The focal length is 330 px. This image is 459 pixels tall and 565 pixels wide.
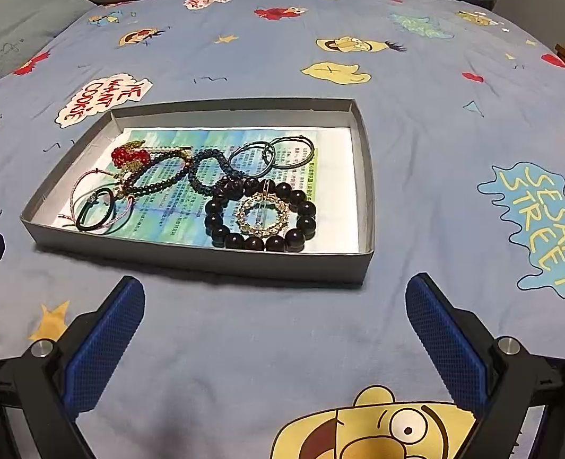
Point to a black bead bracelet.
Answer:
[309,208]

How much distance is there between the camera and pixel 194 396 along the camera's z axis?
17.3cm

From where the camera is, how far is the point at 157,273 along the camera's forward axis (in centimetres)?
22.5

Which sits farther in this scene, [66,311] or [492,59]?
[492,59]

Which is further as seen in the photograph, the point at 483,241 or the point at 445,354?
the point at 483,241

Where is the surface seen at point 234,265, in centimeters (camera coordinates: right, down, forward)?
(-3.1, 2.3, 20.8)

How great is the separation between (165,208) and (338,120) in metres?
0.193

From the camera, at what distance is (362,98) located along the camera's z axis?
36.7 centimetres

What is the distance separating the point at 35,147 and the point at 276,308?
401 mm

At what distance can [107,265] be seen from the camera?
0.754ft

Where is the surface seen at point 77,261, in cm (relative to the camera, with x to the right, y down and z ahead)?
(-16.9, 3.1, 23.2)

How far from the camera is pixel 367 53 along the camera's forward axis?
46.9cm

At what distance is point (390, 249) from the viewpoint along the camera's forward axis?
0.230 metres

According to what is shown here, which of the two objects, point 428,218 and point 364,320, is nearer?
point 364,320

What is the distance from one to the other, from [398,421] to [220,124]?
1.062 ft

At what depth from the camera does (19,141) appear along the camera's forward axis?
1.185 ft

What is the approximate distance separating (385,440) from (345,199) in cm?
18.4

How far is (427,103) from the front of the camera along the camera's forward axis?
360 mm
